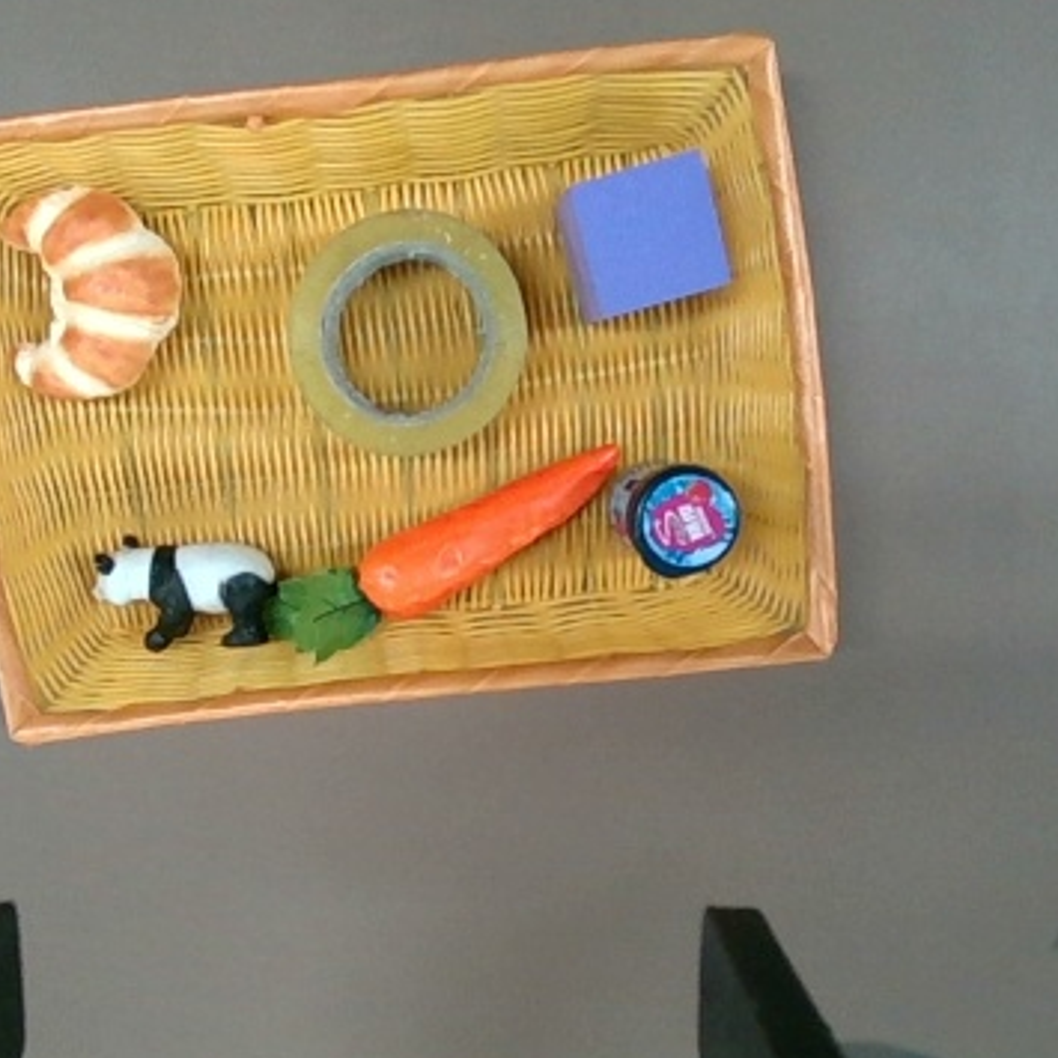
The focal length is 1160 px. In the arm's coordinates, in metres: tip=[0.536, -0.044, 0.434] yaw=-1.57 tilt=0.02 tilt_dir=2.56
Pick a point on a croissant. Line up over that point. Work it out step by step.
Croissant: pixel (114, 272)
Spot straight below the gripper: (420, 586)
Error right in the image ≈ -0.136 m
Error up in the image ≈ 0.149 m
Image right, in the arm's axes = (cos(yaw), sin(yaw)) = (cos(-1.57), sin(-1.57)) = (0.001, -1.000)
Image up, in the arm's axes = (-sin(yaw), cos(yaw)) = (1.000, 0.001)
Move = error right · image right + error up · image up = -0.136 · (0.001, -1.000) + 0.149 · (1.000, 0.001) = (0.149, 0.136) m
Goal = tip + move = (0.536, -0.044) + (0.149, 0.136) = (0.685, 0.092) m
Length of the move = √(0.149² + 0.136²) = 0.202 m
Lined up before moving (within 0.02 m)? 0.202 ≥ 0.02, so no
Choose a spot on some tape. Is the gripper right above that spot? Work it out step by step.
Tape: pixel (400, 236)
Spot straight below the gripper: (420, 586)
Error right in the image ≈ -0.006 m
Error up in the image ≈ 0.162 m
Image right, in the arm's axes = (cos(yaw), sin(yaw)) = (cos(-1.57), sin(-1.57)) = (0.001, -1.000)
Image up, in the arm's axes = (-sin(yaw), cos(yaw)) = (1.000, 0.001)
Move = error right · image right + error up · image up = -0.006 · (0.001, -1.000) + 0.162 · (1.000, 0.001) = (0.162, 0.006) m
Goal = tip + move = (0.536, -0.044) + (0.162, 0.006) = (0.698, -0.038) m
Length of the move = √(0.162² + 0.006²) = 0.162 m
Lined up (within 0.02 m)? 0.162 ≥ 0.02, so no
